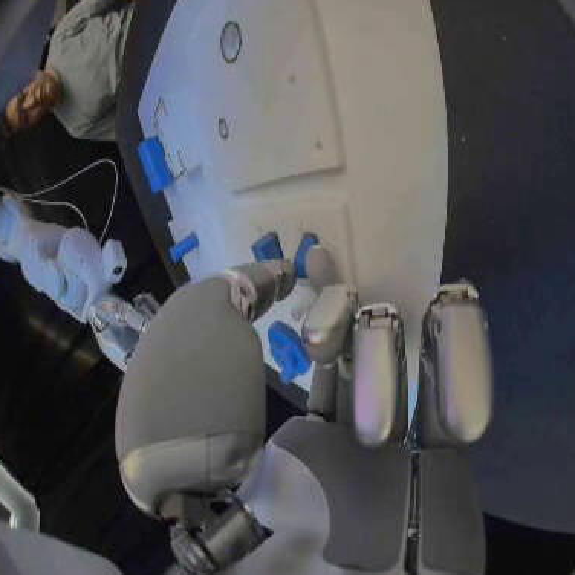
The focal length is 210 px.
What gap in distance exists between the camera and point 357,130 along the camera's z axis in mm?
91

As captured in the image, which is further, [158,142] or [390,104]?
[158,142]

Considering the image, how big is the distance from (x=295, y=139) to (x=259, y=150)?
32mm

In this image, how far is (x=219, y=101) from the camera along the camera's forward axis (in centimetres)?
13.0

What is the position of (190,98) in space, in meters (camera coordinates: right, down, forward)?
(-0.088, -0.136, 0.147)

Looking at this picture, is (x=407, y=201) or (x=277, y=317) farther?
(x=277, y=317)

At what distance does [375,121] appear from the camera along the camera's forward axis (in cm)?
8.3

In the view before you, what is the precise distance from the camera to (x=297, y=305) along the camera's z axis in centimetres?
19.2

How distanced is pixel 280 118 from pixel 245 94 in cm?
3.3

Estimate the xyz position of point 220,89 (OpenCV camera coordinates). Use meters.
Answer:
(-0.050, -0.117, 0.123)

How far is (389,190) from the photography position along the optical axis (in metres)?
0.095

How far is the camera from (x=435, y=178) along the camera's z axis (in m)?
0.077

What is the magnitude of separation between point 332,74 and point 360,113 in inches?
0.87

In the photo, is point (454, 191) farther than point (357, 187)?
No

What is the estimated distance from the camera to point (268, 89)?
0.102m

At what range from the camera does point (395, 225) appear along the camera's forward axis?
0.332ft

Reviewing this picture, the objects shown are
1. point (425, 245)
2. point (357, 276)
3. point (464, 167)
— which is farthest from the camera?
point (357, 276)

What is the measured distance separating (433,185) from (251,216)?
13.3 cm

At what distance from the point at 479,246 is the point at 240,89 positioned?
6.28 inches

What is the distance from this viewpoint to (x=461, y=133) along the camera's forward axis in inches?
2.43

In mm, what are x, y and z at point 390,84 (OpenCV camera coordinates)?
(45, -75, 70)

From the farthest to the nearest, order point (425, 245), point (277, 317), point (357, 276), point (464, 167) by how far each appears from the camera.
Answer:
1. point (277, 317)
2. point (357, 276)
3. point (425, 245)
4. point (464, 167)

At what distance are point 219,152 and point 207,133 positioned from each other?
19 mm
